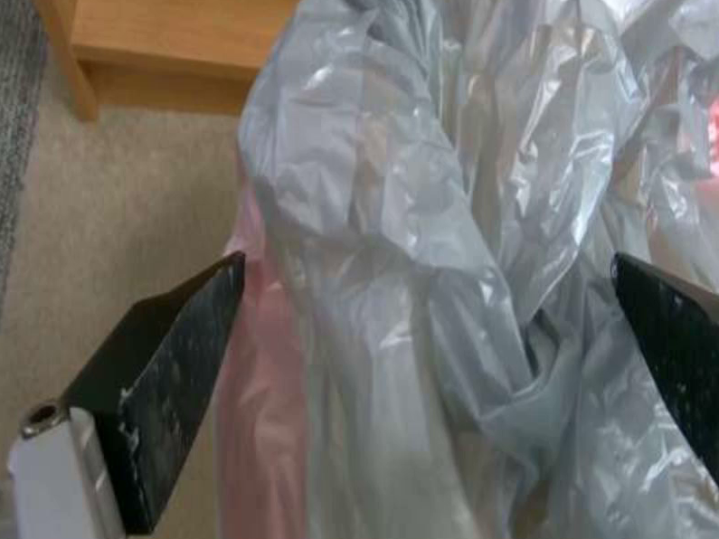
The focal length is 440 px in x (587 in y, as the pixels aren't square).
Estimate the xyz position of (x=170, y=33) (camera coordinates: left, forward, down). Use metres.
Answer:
(0.152, 0.361, -0.143)

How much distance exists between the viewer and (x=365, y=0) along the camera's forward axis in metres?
0.124

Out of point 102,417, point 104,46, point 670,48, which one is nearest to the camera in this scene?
point 102,417

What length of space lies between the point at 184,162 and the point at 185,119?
0.113ft

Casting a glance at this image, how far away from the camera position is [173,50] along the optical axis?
1.173ft

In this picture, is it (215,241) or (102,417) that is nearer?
(102,417)

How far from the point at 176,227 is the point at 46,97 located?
144mm

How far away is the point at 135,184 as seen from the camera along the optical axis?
0.390 metres

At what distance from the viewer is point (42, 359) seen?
1.102 ft

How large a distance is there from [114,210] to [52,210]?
0.144ft

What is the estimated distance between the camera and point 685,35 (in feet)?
0.427

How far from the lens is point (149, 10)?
1.189 feet

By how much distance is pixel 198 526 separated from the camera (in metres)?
0.328

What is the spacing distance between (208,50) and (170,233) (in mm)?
119

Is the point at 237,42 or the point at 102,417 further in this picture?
the point at 237,42

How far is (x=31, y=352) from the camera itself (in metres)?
0.336

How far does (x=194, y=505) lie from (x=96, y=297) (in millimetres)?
144

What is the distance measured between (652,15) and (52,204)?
416mm

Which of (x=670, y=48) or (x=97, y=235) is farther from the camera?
(x=97, y=235)

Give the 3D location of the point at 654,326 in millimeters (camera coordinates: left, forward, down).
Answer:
(-71, 101, 10)

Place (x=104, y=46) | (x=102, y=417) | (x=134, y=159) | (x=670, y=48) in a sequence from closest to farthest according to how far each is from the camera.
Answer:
(x=102, y=417), (x=670, y=48), (x=104, y=46), (x=134, y=159)

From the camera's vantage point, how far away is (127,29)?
352 millimetres

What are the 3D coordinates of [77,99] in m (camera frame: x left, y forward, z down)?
(0.233, 0.376, -0.106)
